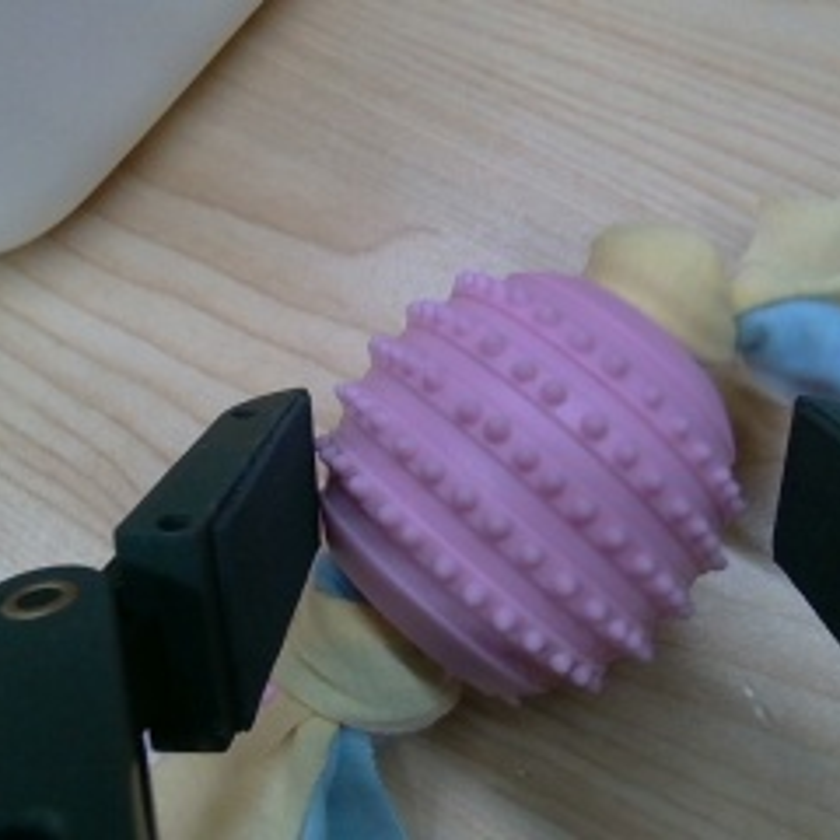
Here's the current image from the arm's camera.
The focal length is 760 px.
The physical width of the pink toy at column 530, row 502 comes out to 0.047 meters.
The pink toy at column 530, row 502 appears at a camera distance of 0.080 meters.
